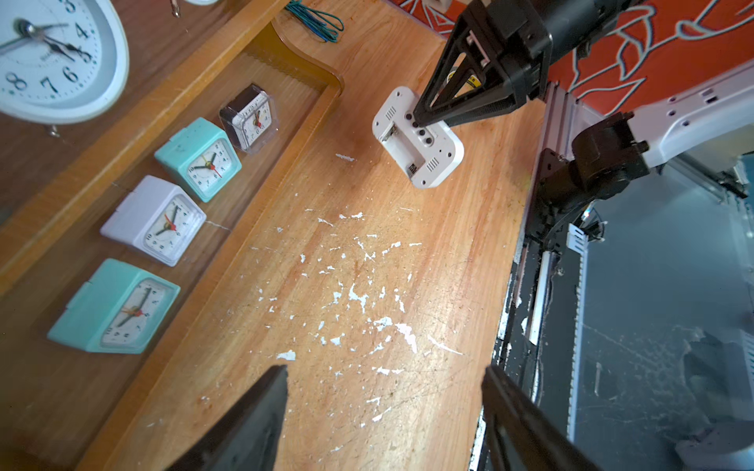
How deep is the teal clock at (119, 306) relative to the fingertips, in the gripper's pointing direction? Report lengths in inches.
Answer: 3.5
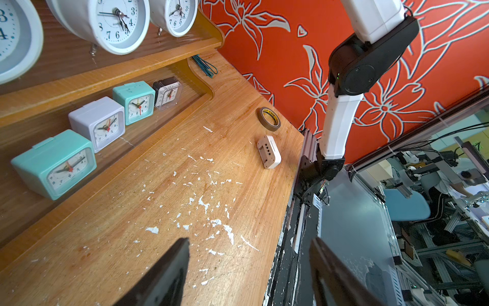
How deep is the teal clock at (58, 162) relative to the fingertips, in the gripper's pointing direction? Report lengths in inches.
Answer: 4.1
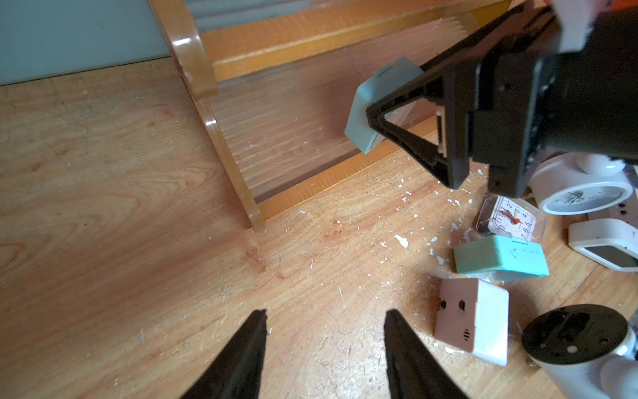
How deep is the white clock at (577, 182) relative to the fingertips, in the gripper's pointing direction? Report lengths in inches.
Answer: 6.9
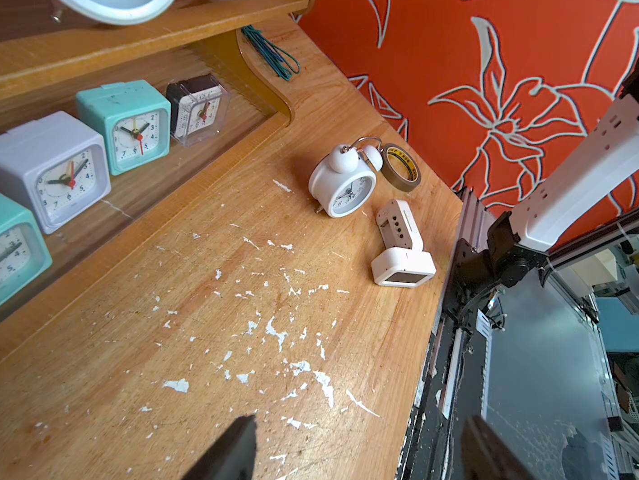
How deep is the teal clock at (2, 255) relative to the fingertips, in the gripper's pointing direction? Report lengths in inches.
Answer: 4.0
